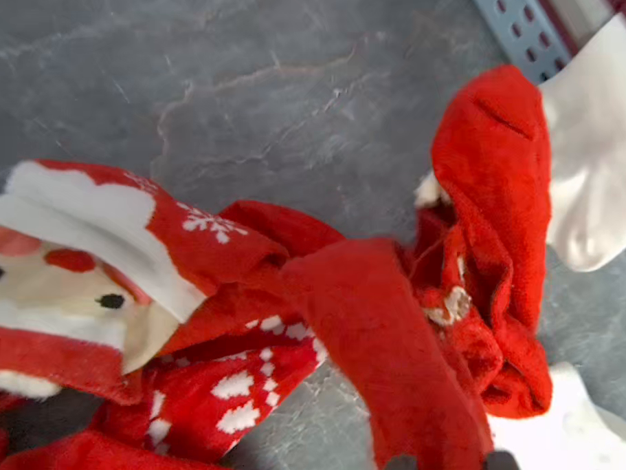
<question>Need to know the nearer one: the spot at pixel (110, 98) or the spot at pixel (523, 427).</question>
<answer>the spot at pixel (523, 427)</answer>
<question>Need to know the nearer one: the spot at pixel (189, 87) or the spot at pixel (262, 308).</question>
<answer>the spot at pixel (262, 308)</answer>
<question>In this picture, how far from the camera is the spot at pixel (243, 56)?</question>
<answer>0.243 metres</answer>
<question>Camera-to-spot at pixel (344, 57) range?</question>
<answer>0.244 metres</answer>
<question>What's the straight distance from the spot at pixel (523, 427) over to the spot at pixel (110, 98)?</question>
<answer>0.234 metres</answer>
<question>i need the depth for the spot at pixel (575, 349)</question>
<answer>0.227 metres</answer>
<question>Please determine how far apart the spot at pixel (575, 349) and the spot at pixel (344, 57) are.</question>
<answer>0.193 metres</answer>
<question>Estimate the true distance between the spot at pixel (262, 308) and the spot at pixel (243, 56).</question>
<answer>0.118 metres</answer>
